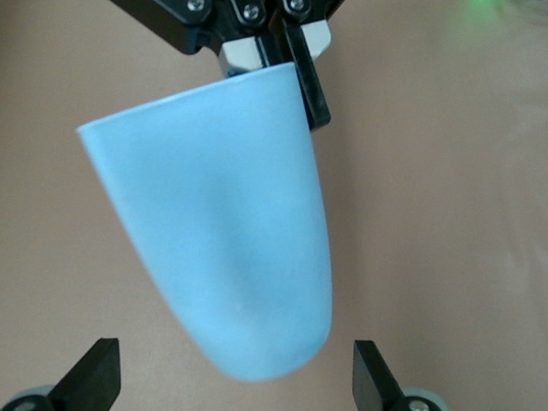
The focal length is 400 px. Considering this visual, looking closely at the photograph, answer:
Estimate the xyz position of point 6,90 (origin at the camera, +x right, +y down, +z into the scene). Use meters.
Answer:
(-0.429, -0.185, 0.614)

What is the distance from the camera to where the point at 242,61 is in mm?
194

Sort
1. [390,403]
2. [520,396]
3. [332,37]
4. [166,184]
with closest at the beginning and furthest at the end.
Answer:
[390,403]
[166,184]
[520,396]
[332,37]

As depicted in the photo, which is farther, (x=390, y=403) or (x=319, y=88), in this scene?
(x=319, y=88)

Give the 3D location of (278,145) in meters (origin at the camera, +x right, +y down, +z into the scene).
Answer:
(0.002, -0.026, 0.172)

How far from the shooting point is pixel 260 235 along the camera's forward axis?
0.177m

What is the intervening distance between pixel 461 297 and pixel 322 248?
453mm

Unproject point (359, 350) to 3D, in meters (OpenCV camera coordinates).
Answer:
(0.030, 0.051, 0.141)

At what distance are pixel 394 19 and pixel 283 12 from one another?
1.976 feet

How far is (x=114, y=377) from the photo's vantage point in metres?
0.146

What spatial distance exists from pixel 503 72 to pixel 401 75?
185 millimetres

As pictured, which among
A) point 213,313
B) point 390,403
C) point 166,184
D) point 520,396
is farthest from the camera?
point 520,396

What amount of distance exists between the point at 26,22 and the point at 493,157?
813mm

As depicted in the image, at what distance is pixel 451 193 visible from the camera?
0.615 meters

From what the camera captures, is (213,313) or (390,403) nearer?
(390,403)

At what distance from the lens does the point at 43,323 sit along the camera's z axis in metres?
0.516

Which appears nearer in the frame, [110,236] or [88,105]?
[110,236]

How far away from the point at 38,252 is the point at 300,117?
19.97 inches

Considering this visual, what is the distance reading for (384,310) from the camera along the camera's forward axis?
55.2 cm

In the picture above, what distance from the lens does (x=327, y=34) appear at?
0.209m

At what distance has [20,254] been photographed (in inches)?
21.27

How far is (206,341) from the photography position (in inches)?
7.57

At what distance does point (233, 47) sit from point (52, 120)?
527mm
